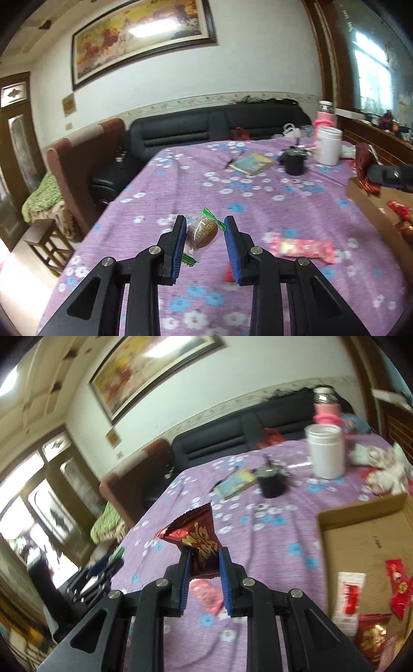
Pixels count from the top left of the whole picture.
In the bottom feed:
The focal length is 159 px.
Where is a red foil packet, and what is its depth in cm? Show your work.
Position in the image: (197, 540)
Edge pixels: (181, 515), (206, 578)
Size in the image = √((206 - 181)² + (578 - 515)²) = 68 px
True size ≈ 5.3 cm
Distance = focal length · true size / size in the image = 159 · 5.3 / 68 = 12.4 cm
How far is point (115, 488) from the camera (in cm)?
120.5
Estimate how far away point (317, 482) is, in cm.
27.7
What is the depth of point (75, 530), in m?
2.25
